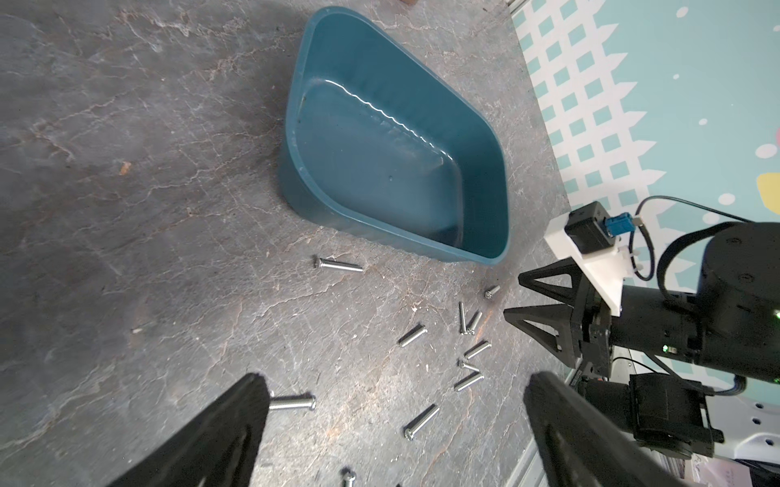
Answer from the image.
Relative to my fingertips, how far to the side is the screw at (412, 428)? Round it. Right: 2 cm
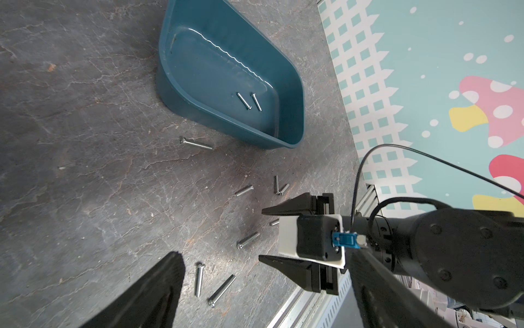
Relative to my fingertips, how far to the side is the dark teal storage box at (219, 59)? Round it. Left: 7 cm
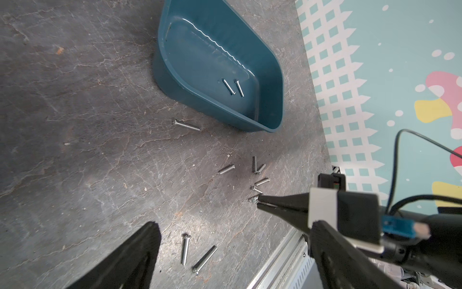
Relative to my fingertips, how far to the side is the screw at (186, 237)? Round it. Left: 6 cm
